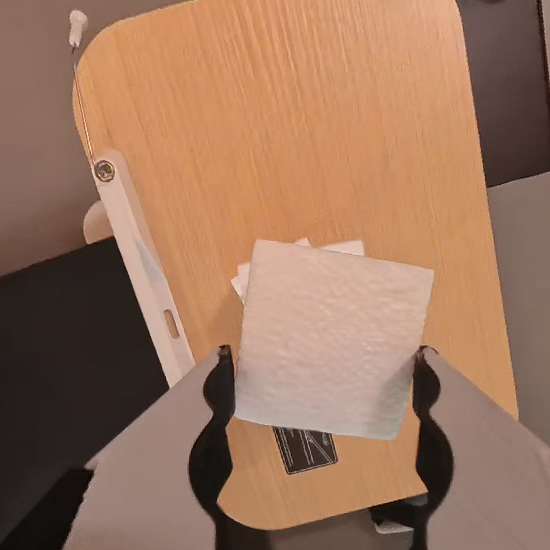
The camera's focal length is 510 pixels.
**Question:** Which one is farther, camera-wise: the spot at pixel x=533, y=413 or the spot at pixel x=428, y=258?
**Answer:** I'd go with the spot at pixel x=533, y=413.

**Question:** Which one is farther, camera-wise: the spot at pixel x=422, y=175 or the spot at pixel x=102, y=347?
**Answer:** I'd go with the spot at pixel x=102, y=347.

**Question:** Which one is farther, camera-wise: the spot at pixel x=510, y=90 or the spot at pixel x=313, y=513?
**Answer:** I'd go with the spot at pixel x=510, y=90.

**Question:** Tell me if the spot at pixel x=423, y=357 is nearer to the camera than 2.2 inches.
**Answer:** no

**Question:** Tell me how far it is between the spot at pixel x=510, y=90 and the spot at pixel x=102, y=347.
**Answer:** roughly 18 inches

